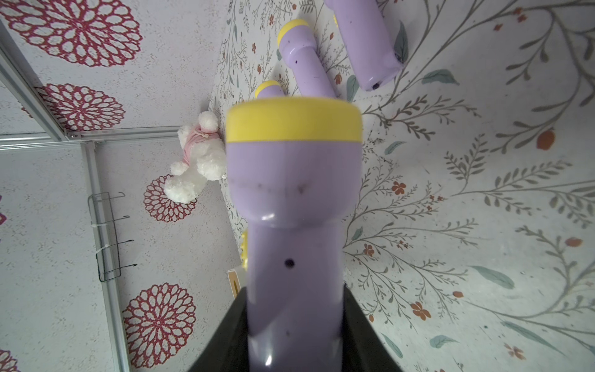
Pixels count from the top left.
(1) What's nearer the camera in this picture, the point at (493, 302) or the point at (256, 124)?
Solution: point at (256, 124)
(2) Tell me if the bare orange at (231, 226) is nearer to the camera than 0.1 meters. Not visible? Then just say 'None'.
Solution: None
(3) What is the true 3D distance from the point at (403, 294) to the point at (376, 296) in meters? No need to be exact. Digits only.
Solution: 0.04
